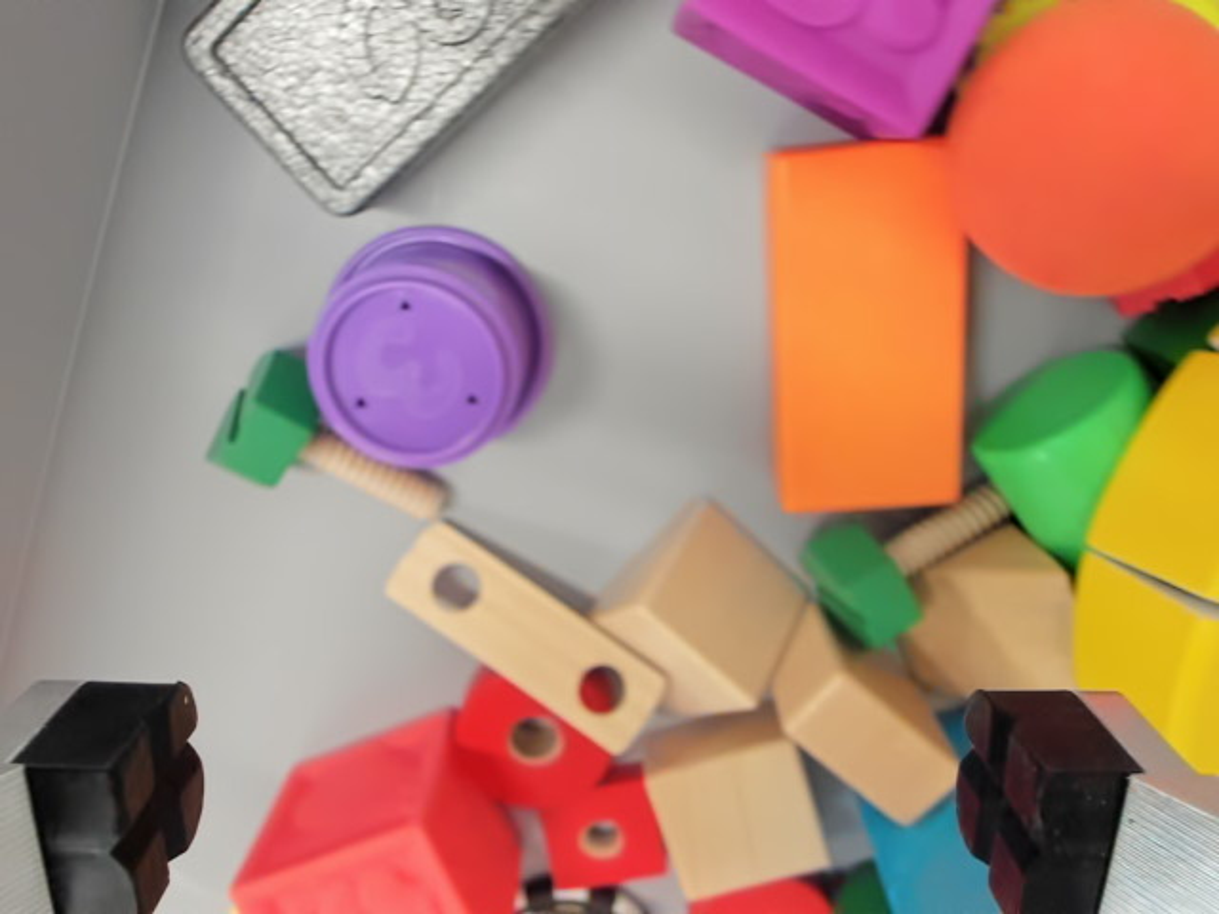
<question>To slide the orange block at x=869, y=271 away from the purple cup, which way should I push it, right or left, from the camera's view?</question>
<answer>right</answer>
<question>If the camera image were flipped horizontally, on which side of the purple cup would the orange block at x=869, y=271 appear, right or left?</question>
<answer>left</answer>
